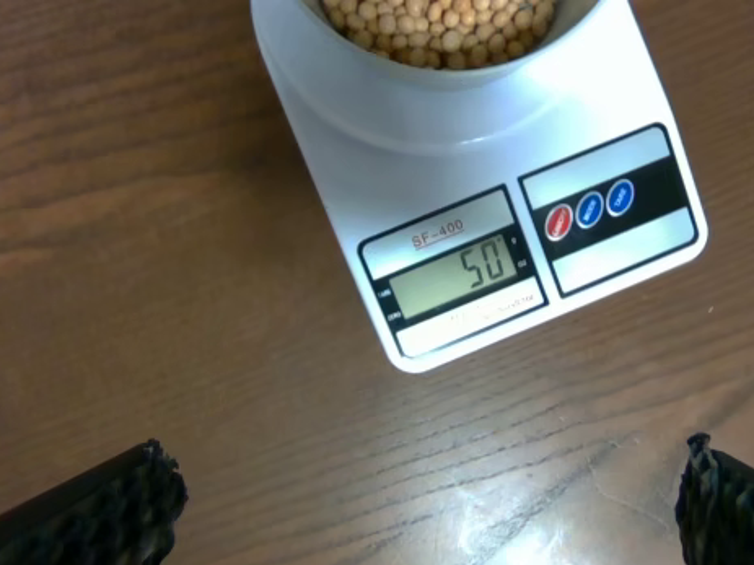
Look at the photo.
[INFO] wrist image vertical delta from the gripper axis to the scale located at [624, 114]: Up: 4.2 cm.
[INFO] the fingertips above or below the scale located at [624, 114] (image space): Below.
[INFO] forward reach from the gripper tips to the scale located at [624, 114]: 16.3 cm.
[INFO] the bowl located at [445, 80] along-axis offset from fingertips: 12.5 cm.
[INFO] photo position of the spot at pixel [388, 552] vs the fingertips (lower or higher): Lower.
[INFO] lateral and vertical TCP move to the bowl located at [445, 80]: Right: 0.5 cm, up: 5.8 cm.
